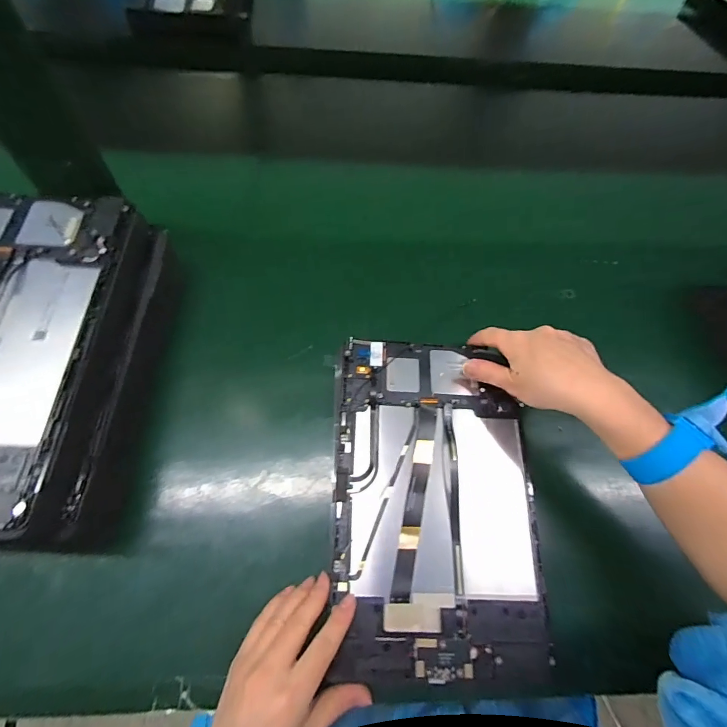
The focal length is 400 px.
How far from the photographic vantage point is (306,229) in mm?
630

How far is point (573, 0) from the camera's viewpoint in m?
1.07

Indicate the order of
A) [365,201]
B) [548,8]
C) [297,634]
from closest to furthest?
[297,634] → [365,201] → [548,8]

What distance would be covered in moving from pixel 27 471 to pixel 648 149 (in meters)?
1.16

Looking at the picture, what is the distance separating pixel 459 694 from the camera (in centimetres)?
28.1

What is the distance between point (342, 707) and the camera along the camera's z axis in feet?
0.80

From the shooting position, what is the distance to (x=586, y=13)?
1067 millimetres

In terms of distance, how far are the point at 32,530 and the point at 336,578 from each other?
0.602ft

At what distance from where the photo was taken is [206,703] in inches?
9.95

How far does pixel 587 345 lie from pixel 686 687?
195 millimetres

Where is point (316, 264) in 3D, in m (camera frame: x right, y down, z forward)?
(-0.077, -0.163, 0.649)

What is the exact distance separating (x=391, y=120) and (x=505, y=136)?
26.6 centimetres

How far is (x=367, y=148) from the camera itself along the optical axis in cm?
89.6

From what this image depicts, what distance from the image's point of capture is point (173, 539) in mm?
295

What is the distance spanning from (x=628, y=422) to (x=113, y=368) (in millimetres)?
348

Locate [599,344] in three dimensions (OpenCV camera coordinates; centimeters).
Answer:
(29.8, -2.4, 50.1)

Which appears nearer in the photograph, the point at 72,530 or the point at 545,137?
the point at 72,530

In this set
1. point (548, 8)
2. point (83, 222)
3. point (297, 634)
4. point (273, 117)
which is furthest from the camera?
point (548, 8)

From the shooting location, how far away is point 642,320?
460 mm

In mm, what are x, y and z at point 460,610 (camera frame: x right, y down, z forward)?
(66, 167, 268)

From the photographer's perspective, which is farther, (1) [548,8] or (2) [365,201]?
(1) [548,8]

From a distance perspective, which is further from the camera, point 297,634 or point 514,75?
point 514,75

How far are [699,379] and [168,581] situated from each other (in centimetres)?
51.3
